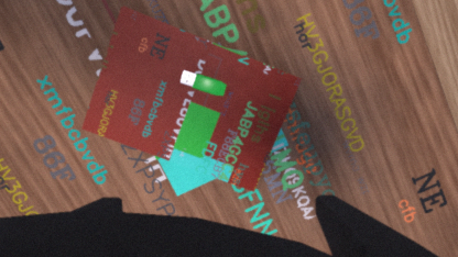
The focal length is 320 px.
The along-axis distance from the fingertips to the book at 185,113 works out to 0.20 meters.
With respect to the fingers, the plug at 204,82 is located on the left.
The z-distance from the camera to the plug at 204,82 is 0.30 meters.
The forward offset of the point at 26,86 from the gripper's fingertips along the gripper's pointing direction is 0.21 meters.
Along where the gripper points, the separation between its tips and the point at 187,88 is 0.20 meters.
